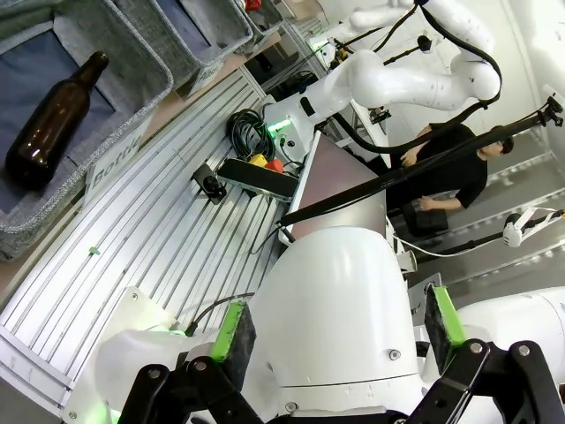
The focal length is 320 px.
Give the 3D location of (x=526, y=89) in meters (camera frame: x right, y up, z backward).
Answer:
(2.909, 1.517, -2.800)

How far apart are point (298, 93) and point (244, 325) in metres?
0.895

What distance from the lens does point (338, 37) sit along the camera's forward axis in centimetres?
175.1

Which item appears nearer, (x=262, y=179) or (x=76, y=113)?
(x=76, y=113)

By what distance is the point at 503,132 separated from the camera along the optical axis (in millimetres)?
426

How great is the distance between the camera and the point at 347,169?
3.730 feet

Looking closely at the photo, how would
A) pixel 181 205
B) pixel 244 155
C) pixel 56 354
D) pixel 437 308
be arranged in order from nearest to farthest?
pixel 437 308
pixel 56 354
pixel 181 205
pixel 244 155

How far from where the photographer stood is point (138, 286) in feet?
1.554

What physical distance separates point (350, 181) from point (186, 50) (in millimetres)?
825

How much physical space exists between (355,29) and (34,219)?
77.41 inches

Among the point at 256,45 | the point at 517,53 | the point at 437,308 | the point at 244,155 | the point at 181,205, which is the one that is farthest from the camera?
the point at 517,53

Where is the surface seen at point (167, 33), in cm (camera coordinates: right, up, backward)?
(-15.6, 24.8, -36.3)

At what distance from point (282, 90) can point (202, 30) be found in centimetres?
162.6

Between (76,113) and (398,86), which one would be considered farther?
(398,86)

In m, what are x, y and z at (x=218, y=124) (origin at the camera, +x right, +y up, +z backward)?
(-0.163, 0.234, -0.784)

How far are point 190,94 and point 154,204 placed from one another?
20.9cm

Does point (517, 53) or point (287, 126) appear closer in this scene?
point (287, 126)

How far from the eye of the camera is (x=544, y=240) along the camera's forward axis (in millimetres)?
2298

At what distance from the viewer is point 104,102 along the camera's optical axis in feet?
1.160

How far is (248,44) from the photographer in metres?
0.688

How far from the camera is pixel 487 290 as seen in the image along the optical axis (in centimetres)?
246.8

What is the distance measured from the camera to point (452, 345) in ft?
0.304

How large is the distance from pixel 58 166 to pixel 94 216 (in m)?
0.180
